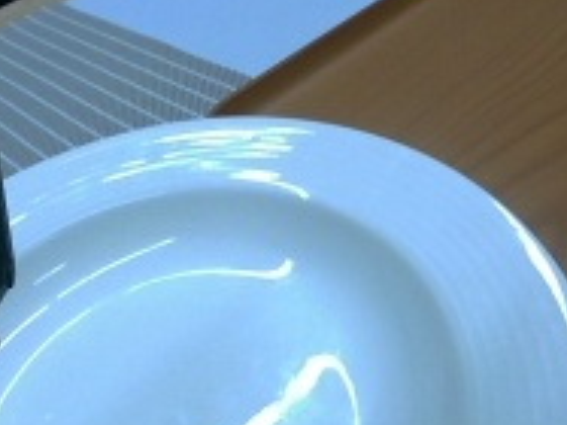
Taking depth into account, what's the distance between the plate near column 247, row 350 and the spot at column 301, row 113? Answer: 12.8 centimeters
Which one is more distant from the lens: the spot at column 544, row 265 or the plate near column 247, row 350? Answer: The plate near column 247, row 350
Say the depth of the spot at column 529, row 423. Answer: 14.5 centimeters
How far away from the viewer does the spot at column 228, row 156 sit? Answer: 22.8 centimeters
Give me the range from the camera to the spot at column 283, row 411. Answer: 18.0 centimeters
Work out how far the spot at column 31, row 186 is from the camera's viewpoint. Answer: 22.9 centimeters
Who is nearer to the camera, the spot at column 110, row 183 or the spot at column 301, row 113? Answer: The spot at column 110, row 183
